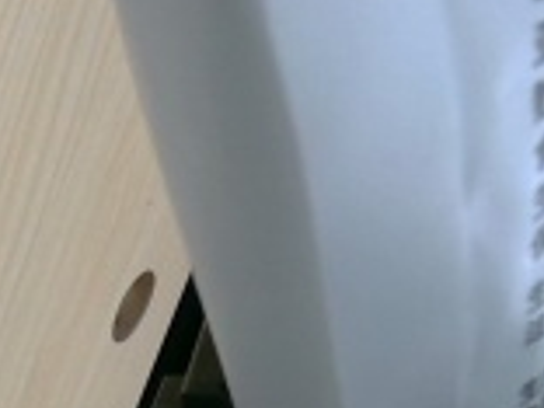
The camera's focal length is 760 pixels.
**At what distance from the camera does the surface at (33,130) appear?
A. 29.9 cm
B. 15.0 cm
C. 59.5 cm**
A

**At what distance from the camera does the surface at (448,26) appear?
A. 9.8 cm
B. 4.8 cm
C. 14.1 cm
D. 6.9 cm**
B

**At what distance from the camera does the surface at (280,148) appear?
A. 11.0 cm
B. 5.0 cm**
B

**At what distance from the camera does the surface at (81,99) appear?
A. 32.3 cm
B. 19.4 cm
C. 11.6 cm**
A

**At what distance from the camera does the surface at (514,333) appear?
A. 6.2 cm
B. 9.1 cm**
A

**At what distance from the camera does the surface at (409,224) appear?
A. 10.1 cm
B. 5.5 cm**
B

